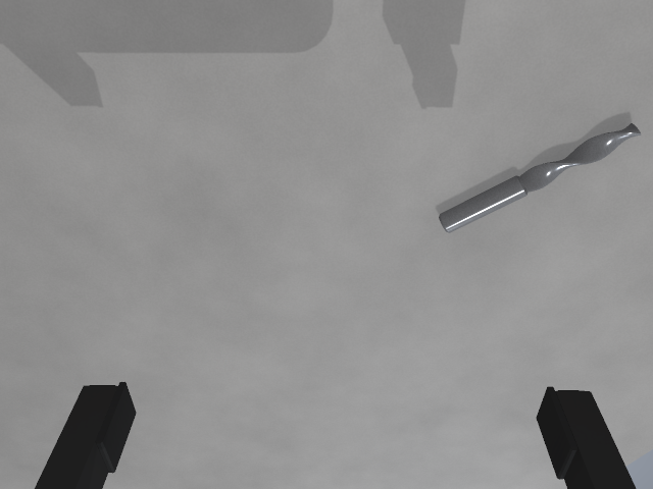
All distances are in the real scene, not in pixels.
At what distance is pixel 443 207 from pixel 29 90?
6.34 inches

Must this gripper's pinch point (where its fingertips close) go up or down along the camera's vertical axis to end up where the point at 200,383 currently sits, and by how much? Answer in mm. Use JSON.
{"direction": "down", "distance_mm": 35}

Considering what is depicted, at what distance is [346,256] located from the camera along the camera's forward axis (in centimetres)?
23.5

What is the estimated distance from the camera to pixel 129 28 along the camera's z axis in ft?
0.590

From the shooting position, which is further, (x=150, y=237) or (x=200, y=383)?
(x=200, y=383)

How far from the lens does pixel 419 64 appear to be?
7.29 inches

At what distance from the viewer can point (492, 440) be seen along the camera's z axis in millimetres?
314

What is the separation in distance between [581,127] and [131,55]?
0.532 ft

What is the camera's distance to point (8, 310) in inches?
10.18

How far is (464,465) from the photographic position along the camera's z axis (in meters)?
0.329

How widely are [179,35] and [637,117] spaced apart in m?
0.164

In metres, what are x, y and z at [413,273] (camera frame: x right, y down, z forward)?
(0.039, 0.013, 0.240)

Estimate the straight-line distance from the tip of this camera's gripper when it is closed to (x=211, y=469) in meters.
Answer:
0.236

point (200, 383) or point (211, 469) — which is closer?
point (200, 383)

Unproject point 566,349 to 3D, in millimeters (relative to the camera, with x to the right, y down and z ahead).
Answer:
(119, 52, 267)

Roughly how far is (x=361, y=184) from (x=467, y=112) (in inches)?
1.89

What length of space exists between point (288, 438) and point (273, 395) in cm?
4.0

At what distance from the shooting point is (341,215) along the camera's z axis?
22.3 cm

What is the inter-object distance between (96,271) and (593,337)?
0.774 feet

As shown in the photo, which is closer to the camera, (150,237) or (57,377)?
(150,237)

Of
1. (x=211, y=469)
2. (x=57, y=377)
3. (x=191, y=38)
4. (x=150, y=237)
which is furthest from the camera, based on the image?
(x=211, y=469)

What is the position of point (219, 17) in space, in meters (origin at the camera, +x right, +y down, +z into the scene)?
(-0.035, -0.074, 0.177)

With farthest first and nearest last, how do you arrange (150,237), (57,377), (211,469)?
(211,469) > (57,377) > (150,237)

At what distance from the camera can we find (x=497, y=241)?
0.229m

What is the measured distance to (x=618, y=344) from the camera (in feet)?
0.867

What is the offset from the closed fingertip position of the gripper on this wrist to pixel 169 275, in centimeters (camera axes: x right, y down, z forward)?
(-7.3, -2.5, 10.6)
